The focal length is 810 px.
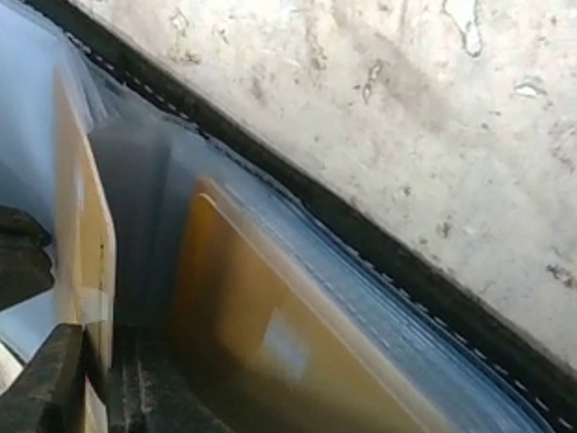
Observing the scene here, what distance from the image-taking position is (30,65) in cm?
14.8

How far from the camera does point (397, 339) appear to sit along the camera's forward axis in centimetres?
10.5

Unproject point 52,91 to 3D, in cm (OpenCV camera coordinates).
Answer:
(-4.4, -2.3, 14.5)

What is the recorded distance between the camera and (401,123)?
0.338 feet

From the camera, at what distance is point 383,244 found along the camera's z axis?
4.34 inches

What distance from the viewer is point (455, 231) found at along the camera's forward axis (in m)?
0.103

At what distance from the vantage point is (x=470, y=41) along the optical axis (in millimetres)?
94

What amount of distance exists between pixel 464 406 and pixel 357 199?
0.098 ft

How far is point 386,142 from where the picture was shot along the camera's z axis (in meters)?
0.106

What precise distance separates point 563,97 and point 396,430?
0.044 m

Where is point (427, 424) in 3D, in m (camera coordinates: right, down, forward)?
(0.016, 0.025, 0.101)

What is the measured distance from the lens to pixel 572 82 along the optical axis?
0.088m

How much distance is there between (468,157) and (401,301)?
0.021 m

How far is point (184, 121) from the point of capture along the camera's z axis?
12.8cm

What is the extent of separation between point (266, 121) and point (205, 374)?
1.74 inches

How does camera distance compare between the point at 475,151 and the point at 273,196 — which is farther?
the point at 273,196

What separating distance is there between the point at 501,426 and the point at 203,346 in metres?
0.052

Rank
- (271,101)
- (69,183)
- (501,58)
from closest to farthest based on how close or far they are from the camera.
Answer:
(501,58) < (271,101) < (69,183)

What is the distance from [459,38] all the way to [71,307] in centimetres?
9.3

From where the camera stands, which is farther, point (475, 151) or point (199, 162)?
point (199, 162)

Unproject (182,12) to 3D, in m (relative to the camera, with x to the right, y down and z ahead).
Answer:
(-0.016, -0.031, 0.123)

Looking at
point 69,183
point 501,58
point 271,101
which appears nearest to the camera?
point 501,58

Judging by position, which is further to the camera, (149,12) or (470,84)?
(149,12)
